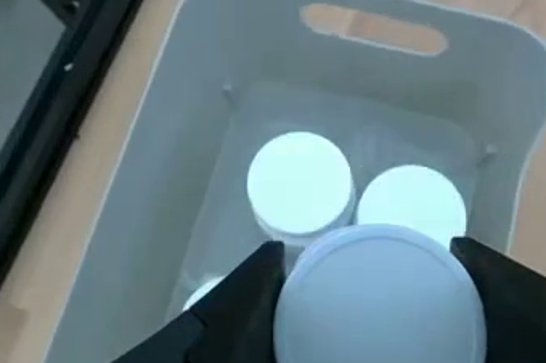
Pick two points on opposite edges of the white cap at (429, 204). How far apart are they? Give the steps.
True span ≈ 3.4 cm
Edge pixels: (367, 188), (465, 214)
Span in pixels = √((465 − 367)² + (214 − 188)²) = 101 px
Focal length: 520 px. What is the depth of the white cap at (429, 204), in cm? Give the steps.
Distance from the camera = focal length × true span ÷ span in pixels = 520 × 3.4 ÷ 101 = 17.5 cm
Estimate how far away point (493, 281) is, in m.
0.084
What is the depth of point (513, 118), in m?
0.213
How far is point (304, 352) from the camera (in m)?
0.085
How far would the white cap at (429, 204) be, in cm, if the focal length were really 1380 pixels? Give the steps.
Distance from the camera = focal length × true span ÷ span in pixels = 1380 × 3.4 ÷ 101 = 46.5 cm
